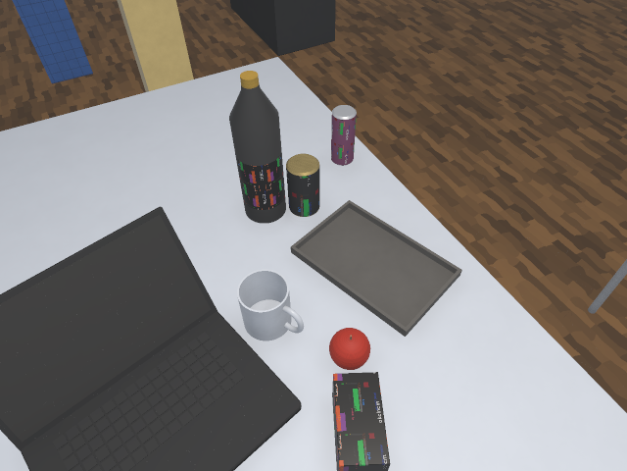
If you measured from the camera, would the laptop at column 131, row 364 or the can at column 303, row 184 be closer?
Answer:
The laptop.
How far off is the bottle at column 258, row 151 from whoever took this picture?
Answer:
83.5 cm.
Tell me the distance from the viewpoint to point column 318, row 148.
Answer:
113.8 cm.
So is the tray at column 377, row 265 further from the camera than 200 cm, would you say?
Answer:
No.
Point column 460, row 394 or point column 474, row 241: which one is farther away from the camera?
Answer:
Point column 474, row 241.
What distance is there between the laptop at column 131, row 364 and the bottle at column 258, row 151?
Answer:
41.3 cm.
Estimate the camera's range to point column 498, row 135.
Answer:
256.3 cm.
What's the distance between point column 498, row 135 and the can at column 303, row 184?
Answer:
199.7 cm.
